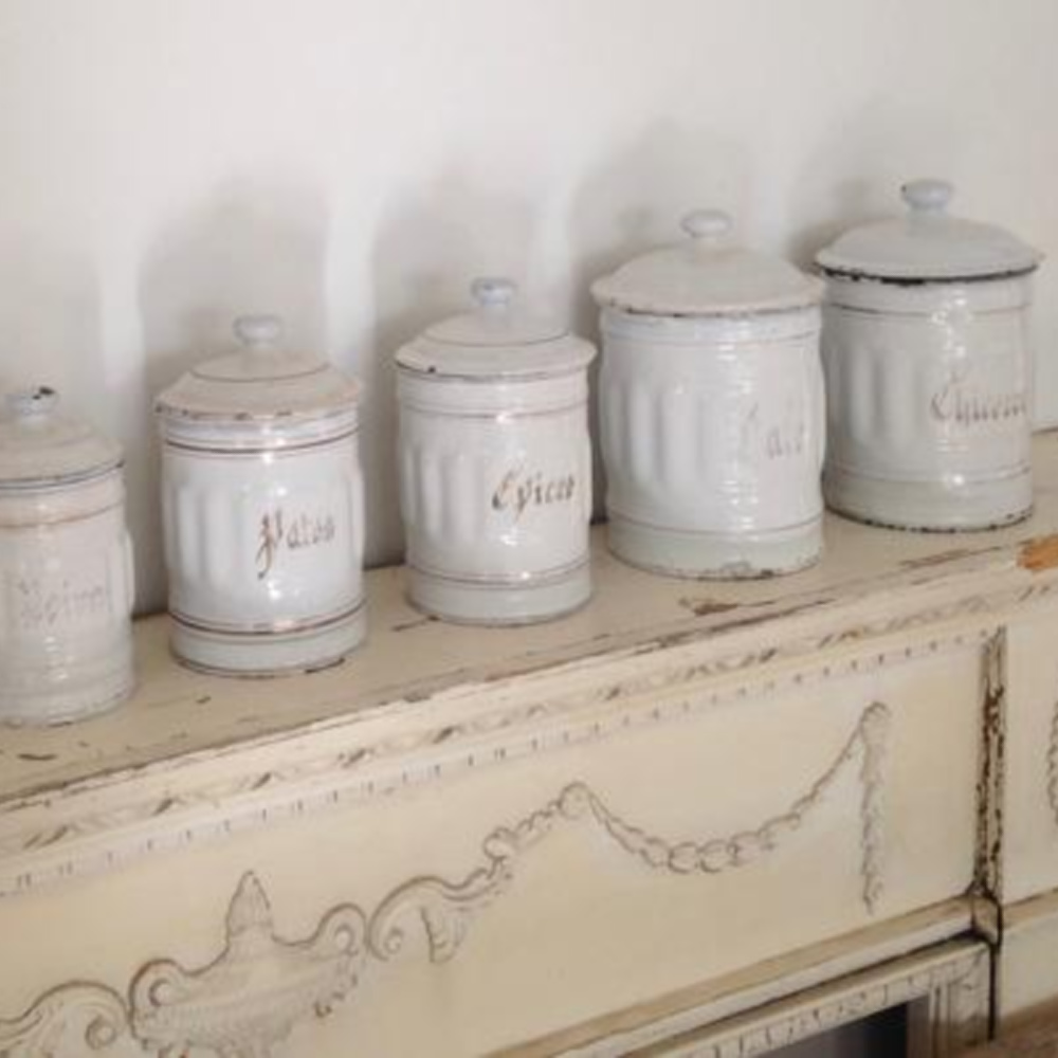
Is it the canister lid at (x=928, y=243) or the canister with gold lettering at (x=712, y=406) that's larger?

canister with gold lettering

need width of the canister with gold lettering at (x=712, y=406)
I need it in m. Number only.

0.12

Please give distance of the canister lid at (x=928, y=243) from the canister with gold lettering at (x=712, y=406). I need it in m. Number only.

0.17

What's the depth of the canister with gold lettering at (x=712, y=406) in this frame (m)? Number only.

1.67

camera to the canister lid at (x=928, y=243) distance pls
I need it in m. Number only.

1.75

